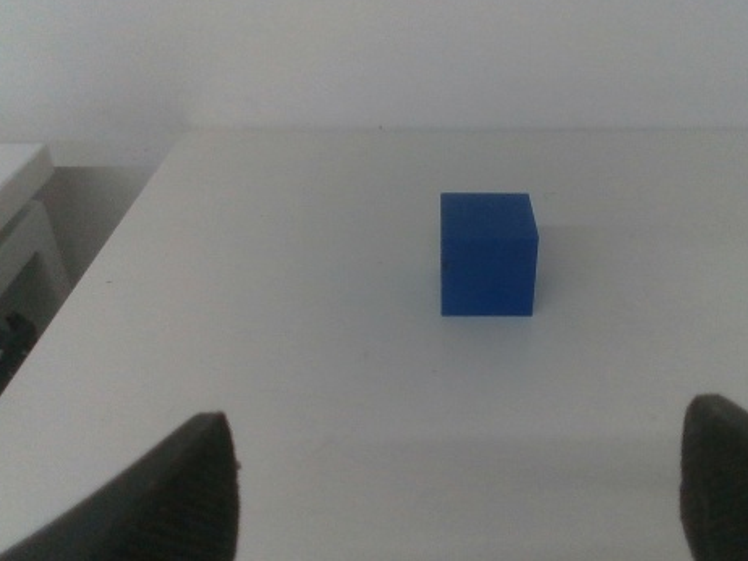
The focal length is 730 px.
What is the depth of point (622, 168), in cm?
56.8
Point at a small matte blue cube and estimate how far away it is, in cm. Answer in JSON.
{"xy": [491, 235], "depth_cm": 37.0}
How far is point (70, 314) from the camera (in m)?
0.40
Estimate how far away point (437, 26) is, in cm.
58.4
